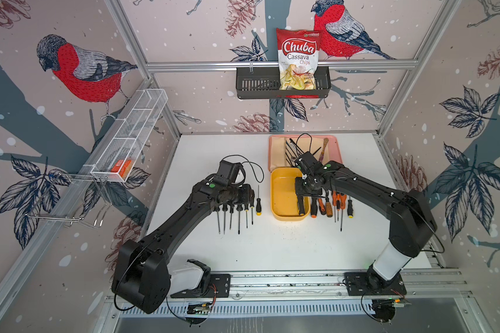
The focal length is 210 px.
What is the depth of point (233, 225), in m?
0.89
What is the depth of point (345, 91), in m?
1.11
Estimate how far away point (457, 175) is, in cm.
78.1
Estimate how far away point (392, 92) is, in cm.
111.0
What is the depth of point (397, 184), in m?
1.04
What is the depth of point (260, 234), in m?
0.86
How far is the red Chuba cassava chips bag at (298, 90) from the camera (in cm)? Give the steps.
Endpoints: (280, 90), (315, 90)
True size ≈ 14.3 cm
Size in pixels = 315 - 280 = 35 px
Distance from the camera = focal length × true size / size in pixels = 210 × 14.3 / 35 = 85.8 cm
